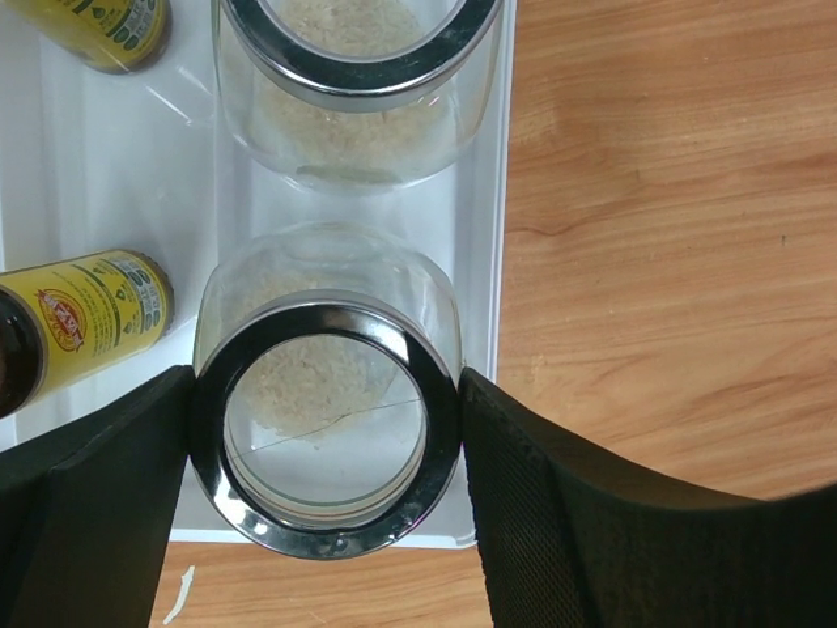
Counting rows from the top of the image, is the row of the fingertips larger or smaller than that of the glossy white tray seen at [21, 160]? larger
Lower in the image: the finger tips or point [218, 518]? point [218, 518]
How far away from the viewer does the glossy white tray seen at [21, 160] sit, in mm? 231mm
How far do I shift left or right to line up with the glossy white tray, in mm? 129mm to the left
